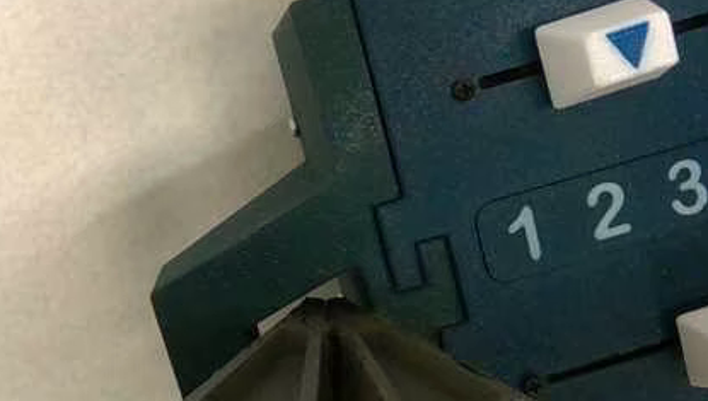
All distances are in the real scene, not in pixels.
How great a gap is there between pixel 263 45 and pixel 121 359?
101 mm

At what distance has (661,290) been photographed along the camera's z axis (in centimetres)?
14.3

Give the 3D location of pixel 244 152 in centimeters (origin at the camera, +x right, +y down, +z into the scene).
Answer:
(-3.1, -1.4, 20.8)

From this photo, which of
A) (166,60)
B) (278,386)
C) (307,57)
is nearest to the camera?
(278,386)

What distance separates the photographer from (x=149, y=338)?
0.214m

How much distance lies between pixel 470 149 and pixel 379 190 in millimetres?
17

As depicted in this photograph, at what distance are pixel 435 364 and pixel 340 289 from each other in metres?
0.038

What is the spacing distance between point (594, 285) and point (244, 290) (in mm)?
64

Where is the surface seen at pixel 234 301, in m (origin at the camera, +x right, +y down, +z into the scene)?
(-0.022, 0.018, 0.131)

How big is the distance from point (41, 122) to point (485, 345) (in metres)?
0.135

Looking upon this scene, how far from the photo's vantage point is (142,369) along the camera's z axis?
0.215m

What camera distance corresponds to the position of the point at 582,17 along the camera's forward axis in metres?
0.125

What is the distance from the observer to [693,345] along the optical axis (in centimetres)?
13.9

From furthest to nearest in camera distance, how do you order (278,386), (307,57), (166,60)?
(166,60) > (307,57) > (278,386)

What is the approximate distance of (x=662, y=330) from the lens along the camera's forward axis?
14.5cm

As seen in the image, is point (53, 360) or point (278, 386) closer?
point (278, 386)

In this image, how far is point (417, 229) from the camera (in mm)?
133

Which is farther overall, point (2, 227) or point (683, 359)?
point (2, 227)

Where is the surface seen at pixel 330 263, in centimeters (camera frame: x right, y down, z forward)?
(-0.5, 1.1, 13.2)

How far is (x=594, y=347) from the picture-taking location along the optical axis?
0.469 feet

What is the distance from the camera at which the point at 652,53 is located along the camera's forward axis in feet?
0.394

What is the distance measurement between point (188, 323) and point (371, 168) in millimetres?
43

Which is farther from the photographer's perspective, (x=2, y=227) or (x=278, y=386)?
(x=2, y=227)
